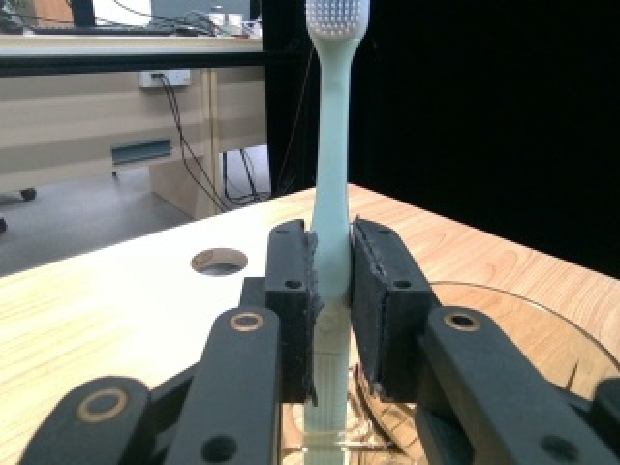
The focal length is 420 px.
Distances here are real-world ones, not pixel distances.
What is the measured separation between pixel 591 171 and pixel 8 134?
4.594 ft

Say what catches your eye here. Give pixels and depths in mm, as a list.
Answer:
- toothbrush (332,183): 97 mm

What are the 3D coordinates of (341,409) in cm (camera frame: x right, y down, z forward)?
(0.8, 4.4, 10.6)

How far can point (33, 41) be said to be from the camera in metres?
0.983

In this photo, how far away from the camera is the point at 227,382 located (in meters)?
0.057

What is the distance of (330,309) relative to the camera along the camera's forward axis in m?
0.101

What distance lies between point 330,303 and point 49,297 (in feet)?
0.935

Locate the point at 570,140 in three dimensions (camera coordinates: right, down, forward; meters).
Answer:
(0.500, -0.177, 0.833)

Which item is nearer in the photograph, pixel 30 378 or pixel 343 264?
pixel 343 264

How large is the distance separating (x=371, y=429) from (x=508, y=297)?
0.086 meters

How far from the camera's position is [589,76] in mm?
786

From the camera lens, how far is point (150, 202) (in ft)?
6.154

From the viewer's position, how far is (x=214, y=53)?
1106mm

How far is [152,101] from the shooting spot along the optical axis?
4.412 ft

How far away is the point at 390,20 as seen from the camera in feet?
3.620

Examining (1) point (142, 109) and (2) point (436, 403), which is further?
(1) point (142, 109)

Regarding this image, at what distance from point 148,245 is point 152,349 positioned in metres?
0.144

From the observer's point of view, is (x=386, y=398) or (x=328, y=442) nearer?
(x=386, y=398)
